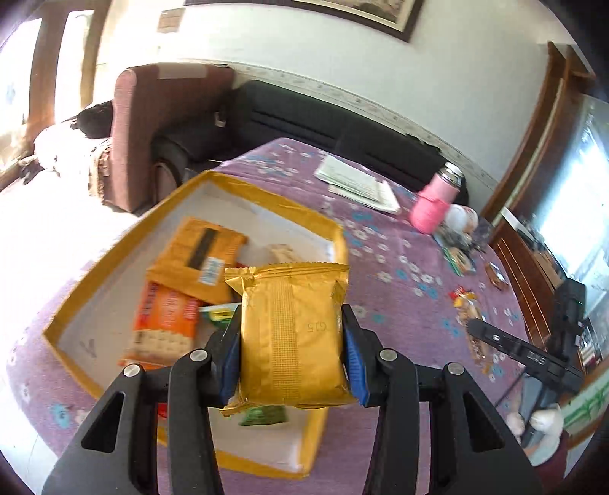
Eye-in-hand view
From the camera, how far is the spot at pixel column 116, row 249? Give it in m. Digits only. 0.181
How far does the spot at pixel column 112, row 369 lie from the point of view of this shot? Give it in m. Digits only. 0.134
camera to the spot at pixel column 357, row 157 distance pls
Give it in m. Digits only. 1.369
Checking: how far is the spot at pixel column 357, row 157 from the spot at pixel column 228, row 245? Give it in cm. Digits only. 136.1
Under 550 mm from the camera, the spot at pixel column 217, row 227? Yes
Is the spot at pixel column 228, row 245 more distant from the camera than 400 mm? No
